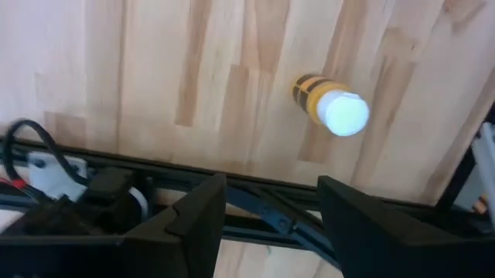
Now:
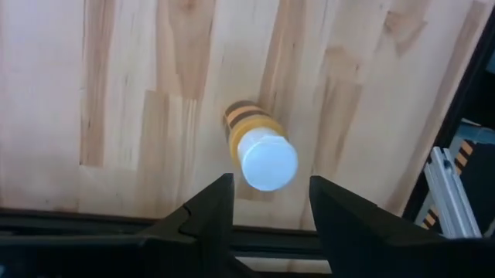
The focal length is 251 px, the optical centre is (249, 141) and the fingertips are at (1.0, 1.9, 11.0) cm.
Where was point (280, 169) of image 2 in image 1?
[356, 117]
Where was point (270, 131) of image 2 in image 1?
[345, 91]
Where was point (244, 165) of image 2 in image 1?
[326, 114]
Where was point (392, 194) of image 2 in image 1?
[438, 166]
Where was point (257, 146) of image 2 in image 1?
[338, 100]
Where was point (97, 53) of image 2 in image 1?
[197, 33]
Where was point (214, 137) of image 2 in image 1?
[283, 104]
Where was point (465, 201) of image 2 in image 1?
out of view
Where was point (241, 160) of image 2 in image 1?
[324, 111]
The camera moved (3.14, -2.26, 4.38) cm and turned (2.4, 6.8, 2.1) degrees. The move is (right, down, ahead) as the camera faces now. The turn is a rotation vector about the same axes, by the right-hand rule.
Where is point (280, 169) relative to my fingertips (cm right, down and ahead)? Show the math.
Match in image 1: (356, 117)
Lens distortion: small
Without the rotation = (356, 117) rotated by (-2.4, -6.8, -2.1) degrees = (321, 125)
Disparity in y = 125 − 169 = -44 px
Pixels from centre = 125 − 141 = -16 px
Depth = (focal length × move down − pixels from centre × move ahead) / disparity = (251 × (-2.26) − (-16) × 4.38) / (-44) = (-567.26 − (-70.08)) / (-44) = -497.18 / (-44) = 11.3 cm
Right of the camera = (x − centre x) × depth / focal length = (280 − 249) × 11.3 / 251 = 1.4 cm
Down from the camera = (y − centre y) × depth / focal length = (169 − 141) × 11.3 / 251 = 1.3 cm
Offset = (right, down, depth) − fingertips = (1.4, 1.3, 11.3) − (1.0, 1.9, 11.0) = (0.4, -0.6, 0.3) cm
Would the fingertips close on that exact spot? maybe
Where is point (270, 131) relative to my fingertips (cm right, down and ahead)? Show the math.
Match in image 1: (345, 91)
Lens distortion: small
Without the rotation = (345, 91) rotated by (-2.4, -6.8, -2.1) degrees = (310, 101)
Disparity in x = 310 − 270 = 40 px
Pixels from centre = 310 − 249 = 61 px
Depth = (focal length × move right − pixels from centre × move ahead) / disparity = (251 × 3.14 − 61 × 4.38) / 40 = (788.14 − 267.18) / 40 = 520.96 / 40 = 13.0 cm
Right of the camera = (x − centre x) × depth / focal length = (270 − 249) × 13.0 / 251 = 1.1 cm
Down from the camera = (y − centre y) × depth / focal length = (131 − 141) × 13.0 / 251 = -0.5 cm
Offset = (right, down, depth) − fingertips = (1.1, -0.5, 13.0) − (1.0, 1.9, 11.0) = (0.1, -2.4, 2.0) cm
Would the fingertips close on that exact spot? no
